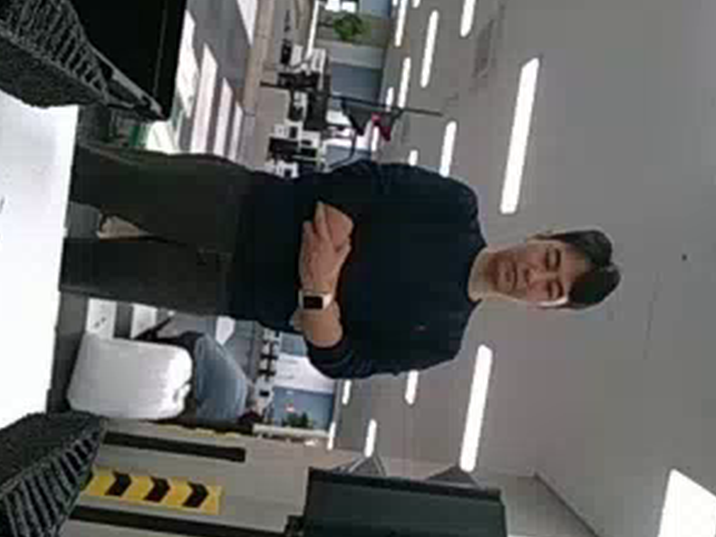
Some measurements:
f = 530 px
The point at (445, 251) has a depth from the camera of 1.2 m.
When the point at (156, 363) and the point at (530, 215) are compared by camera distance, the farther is the point at (530, 215).
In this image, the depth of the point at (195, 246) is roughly 1.1 m.
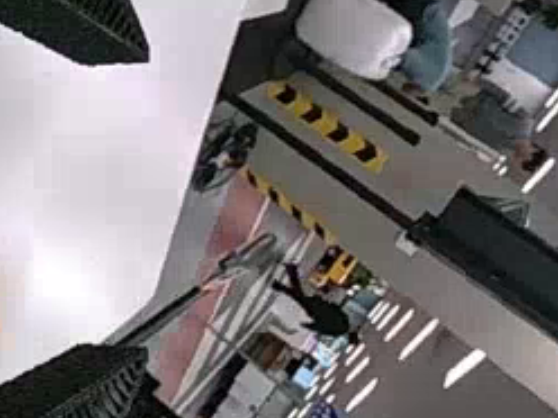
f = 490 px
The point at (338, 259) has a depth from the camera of 10.7 m.
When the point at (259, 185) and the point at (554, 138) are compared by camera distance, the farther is the point at (554, 138).
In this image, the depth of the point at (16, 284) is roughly 0.6 m.
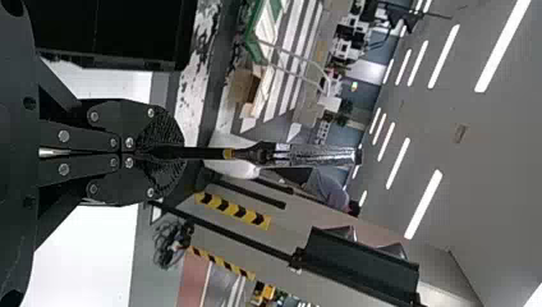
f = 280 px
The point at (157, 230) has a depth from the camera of 2.3 m.
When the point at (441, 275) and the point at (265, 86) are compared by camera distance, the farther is the point at (265, 86).
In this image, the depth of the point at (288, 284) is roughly 2.7 m.
